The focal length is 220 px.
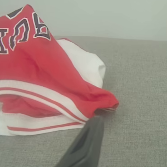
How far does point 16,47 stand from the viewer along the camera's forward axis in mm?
308

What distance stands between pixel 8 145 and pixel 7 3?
53.4cm

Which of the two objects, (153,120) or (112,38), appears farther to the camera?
(112,38)

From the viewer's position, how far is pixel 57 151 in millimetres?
230

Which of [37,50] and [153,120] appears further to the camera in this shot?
[37,50]

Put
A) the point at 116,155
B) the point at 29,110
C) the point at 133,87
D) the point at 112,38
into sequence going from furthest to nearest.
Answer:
the point at 112,38 > the point at 133,87 > the point at 29,110 > the point at 116,155

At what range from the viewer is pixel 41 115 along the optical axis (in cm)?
26.4

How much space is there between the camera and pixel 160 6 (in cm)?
59.2

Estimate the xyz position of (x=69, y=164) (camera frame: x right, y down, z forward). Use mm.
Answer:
(-5, 28, 79)

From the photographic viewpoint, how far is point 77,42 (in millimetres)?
447

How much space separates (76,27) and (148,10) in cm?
20.9

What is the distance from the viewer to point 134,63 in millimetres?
357

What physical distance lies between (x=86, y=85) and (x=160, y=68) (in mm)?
147

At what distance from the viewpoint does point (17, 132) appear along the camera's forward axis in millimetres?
247

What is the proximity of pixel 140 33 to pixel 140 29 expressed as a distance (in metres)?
0.01

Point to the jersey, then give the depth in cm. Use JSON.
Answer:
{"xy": [11, 63], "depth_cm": 29.0}

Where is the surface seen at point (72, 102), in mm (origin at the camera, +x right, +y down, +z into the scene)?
(-10, 20, 248)

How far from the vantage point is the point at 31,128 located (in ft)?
0.83
